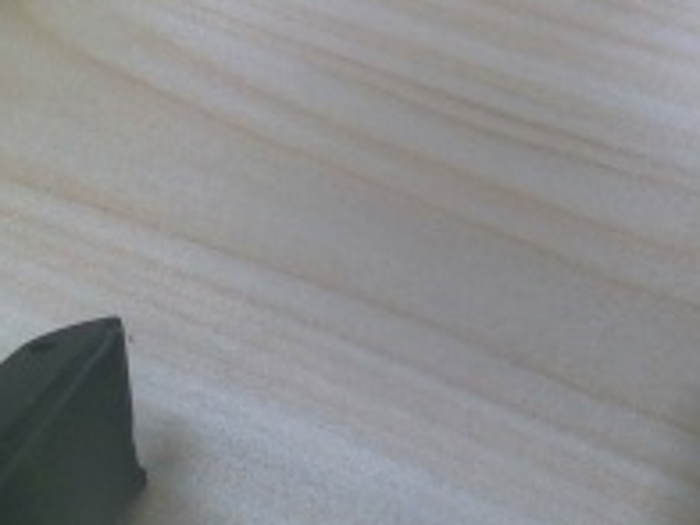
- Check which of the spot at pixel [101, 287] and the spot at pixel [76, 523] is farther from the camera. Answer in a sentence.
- The spot at pixel [101, 287], it's more distant.
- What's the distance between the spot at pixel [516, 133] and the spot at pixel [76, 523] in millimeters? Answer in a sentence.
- My estimate is 92 millimeters.
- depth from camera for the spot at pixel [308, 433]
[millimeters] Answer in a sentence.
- The camera is 104 millimeters from the spot at pixel [308, 433].
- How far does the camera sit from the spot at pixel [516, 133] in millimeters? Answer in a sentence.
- It's roughly 132 millimeters from the lens.
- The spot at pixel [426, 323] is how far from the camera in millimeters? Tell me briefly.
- About 113 millimeters.
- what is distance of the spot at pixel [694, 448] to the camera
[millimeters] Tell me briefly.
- About 102 millimeters from the camera.
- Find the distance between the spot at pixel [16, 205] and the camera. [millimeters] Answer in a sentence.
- The spot at pixel [16, 205] sits about 126 millimeters away.
